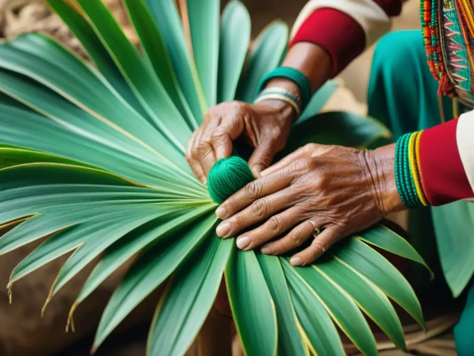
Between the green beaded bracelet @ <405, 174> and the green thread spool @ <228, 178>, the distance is 16.9 cm.
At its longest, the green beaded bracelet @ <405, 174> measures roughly 6.9 cm.
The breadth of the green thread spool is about 4.6 cm.
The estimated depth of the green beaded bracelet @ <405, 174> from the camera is 63.9 cm.
